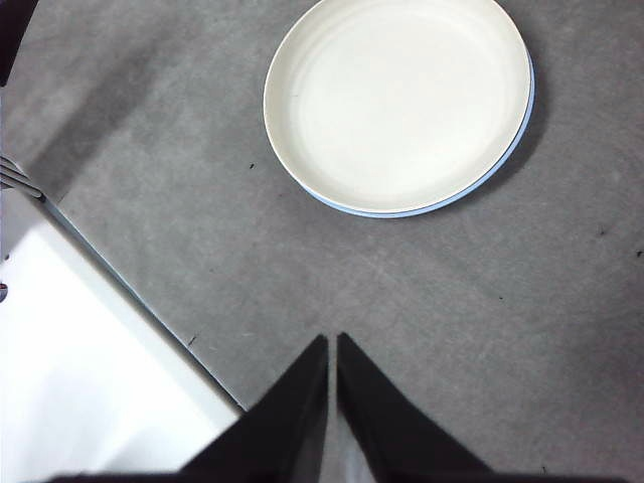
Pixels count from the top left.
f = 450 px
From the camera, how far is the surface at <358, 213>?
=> 34 centimeters
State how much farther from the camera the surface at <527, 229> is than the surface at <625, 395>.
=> 4 centimeters
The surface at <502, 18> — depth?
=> 34 centimeters
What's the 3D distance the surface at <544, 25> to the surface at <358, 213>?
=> 21 centimeters
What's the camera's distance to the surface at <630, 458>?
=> 26 centimeters
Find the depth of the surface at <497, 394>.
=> 29 centimeters
